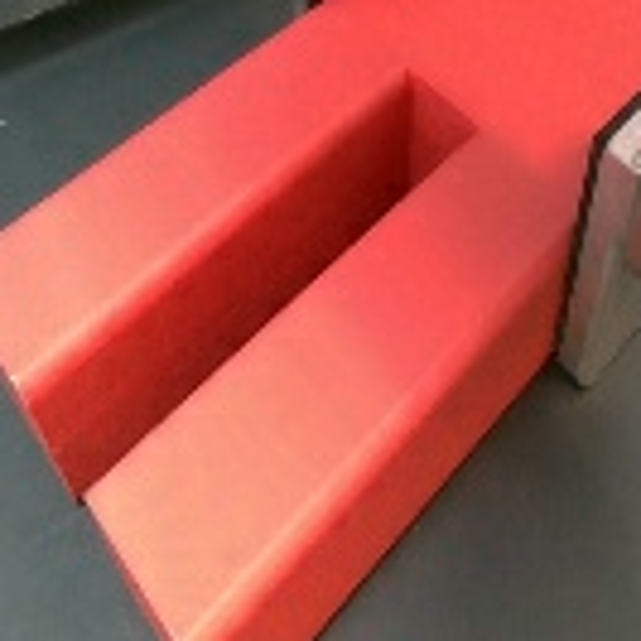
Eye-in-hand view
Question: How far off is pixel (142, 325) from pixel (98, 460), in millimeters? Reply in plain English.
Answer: I'd say 19 mm.

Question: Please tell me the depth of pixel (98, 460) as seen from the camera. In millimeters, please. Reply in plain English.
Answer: 129 mm.

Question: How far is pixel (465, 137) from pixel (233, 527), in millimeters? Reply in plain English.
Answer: Best guess: 72 mm.

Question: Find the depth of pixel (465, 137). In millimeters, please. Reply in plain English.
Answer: I'd say 142 mm.

